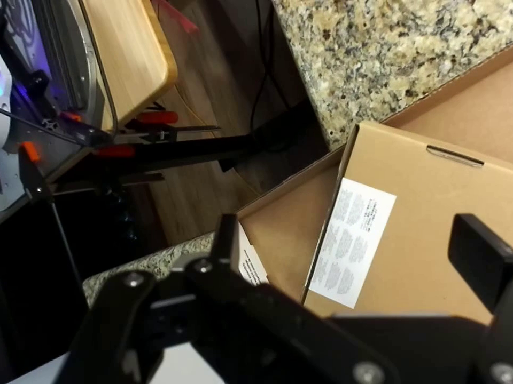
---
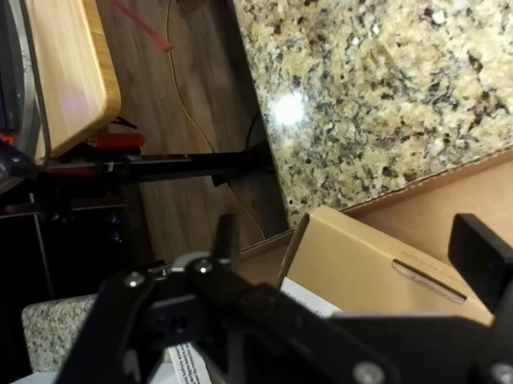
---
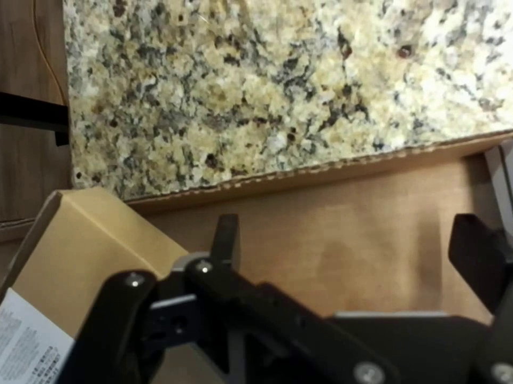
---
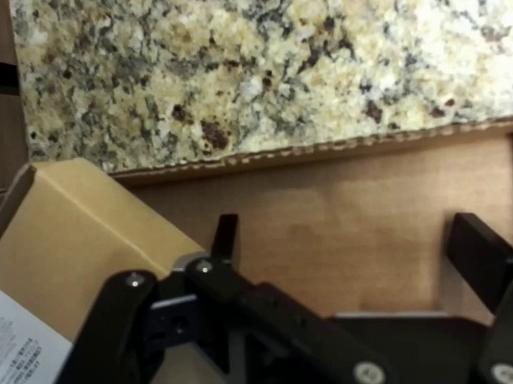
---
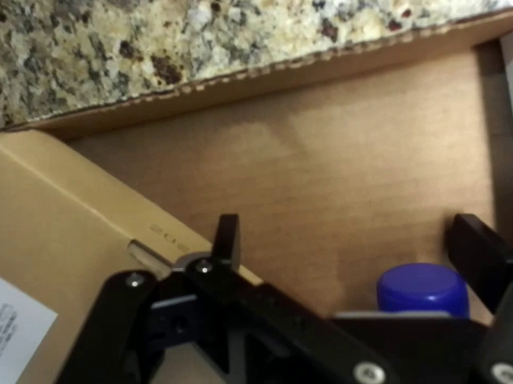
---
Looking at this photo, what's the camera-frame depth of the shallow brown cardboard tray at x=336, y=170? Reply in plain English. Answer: Its depth is about 0.168 m.
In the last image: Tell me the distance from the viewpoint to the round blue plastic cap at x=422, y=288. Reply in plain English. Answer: It's about 0.141 m away.
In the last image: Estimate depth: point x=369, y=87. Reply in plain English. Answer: The depth is 0.157 m.
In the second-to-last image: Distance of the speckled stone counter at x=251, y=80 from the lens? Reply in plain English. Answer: Estimated at 0.180 m.
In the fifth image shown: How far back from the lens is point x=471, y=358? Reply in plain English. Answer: The depth is 0.081 m.
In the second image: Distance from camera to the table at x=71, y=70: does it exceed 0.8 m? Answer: no
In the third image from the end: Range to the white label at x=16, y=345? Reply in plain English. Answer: Approximately 0.182 m.
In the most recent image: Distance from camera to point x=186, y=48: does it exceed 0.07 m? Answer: yes
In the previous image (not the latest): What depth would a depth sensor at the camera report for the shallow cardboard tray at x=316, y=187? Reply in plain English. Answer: Depth: 0.174 m.
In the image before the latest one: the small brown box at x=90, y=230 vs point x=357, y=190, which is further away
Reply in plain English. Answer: That's point x=357, y=190.
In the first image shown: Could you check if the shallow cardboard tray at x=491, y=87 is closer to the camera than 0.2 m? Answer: no
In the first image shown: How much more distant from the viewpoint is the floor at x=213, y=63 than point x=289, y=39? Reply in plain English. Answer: Approximately 1.146 m.
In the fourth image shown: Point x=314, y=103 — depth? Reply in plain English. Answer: About 0.172 m from the camera.
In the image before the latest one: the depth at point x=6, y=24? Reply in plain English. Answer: Maybe 1.289 m.
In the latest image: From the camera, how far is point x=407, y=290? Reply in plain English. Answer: The camera is 0.142 m from point x=407, y=290.
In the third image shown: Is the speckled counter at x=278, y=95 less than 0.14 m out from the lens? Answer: no
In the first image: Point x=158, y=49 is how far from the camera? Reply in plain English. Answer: Close to 0.459 m.
